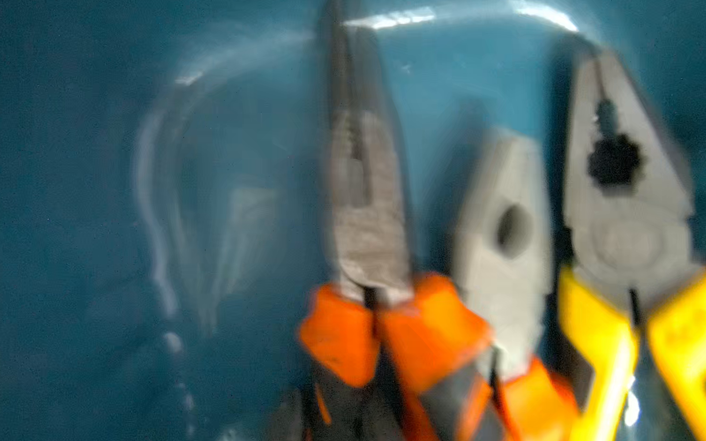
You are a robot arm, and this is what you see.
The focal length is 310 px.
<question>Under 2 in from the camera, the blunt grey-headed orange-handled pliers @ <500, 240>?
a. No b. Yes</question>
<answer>a.</answer>
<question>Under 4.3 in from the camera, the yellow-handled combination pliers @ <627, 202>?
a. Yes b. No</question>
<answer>a.</answer>
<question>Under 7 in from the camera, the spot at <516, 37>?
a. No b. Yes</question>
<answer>b.</answer>
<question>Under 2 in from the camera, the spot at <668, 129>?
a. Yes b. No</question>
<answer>b.</answer>
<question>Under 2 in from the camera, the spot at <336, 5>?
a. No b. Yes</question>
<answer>a.</answer>
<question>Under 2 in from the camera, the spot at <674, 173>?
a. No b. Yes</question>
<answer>a.</answer>
